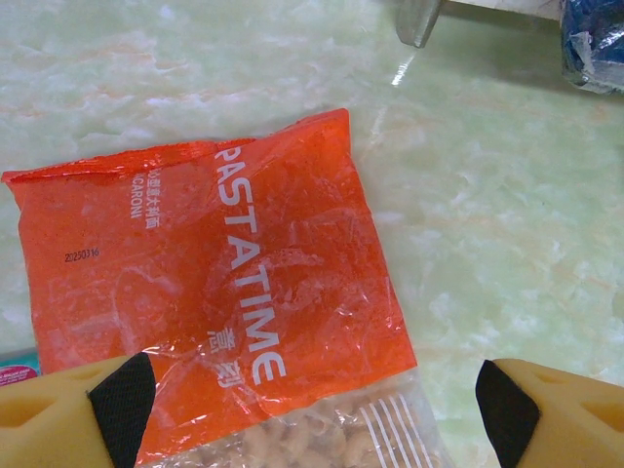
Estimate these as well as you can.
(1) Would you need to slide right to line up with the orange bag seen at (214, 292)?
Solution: No
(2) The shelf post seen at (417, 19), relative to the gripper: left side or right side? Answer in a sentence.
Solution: The lateral correction needed for the shelf post seen at (417, 19) is to the right.
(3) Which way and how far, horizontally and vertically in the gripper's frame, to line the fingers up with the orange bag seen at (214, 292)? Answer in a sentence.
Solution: The alignment correction needed for the orange bag seen at (214, 292) in gripper coordinates is 49 mm to the left and 41 mm down.
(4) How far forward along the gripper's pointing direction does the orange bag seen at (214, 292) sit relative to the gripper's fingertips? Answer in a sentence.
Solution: The fingertips would come level with the orange bag seen at (214, 292) after a forward move of 76 mm.
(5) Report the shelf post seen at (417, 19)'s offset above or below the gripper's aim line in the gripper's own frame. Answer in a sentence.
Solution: The up/down move of the end effector in its own frame that lines it up with the shelf post seen at (417, 19) is 73 mm up.
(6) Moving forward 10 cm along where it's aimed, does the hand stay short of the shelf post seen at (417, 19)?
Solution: Yes
